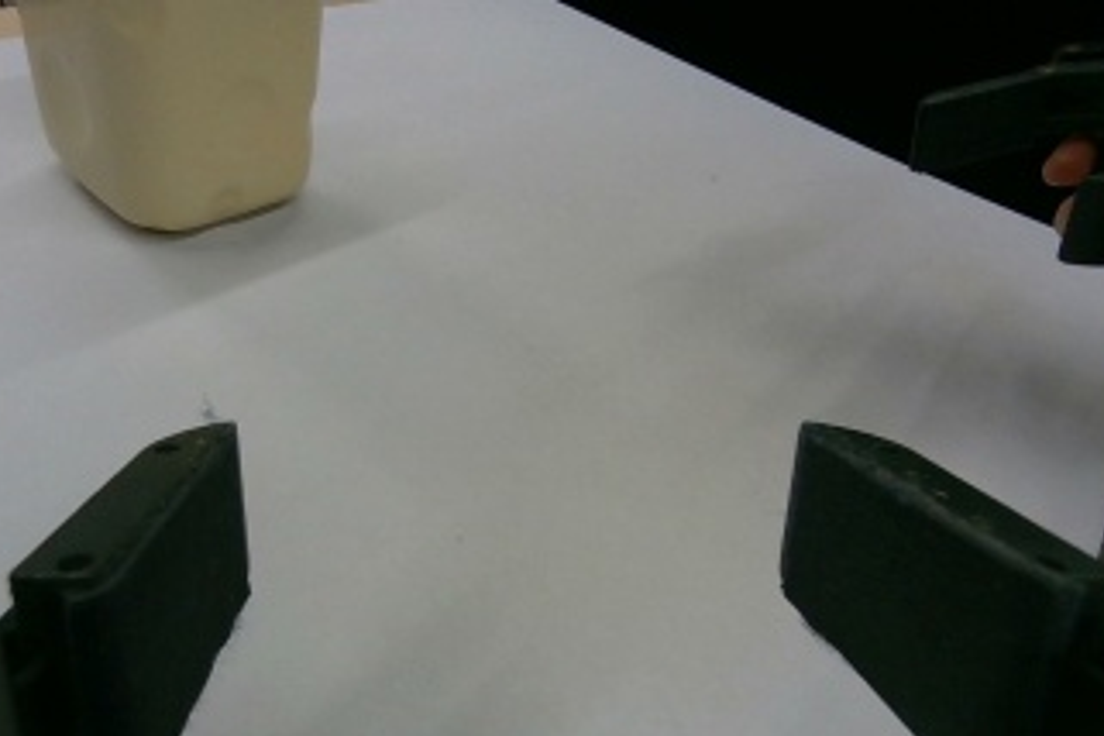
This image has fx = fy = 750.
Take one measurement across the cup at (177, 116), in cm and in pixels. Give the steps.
Real size ≈ 9.8 cm
Edges: (42, 116), (311, 116)
Apparent size = 311 − 42 = 269 px
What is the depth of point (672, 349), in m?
0.293
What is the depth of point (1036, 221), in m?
0.470
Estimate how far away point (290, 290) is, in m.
0.273
